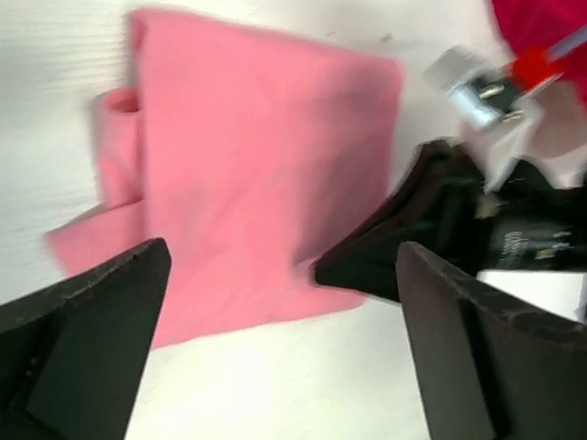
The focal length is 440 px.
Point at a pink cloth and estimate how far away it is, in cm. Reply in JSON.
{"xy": [244, 152], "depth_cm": 28.4}
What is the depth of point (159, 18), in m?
0.245
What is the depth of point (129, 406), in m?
0.121
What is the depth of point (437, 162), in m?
0.263
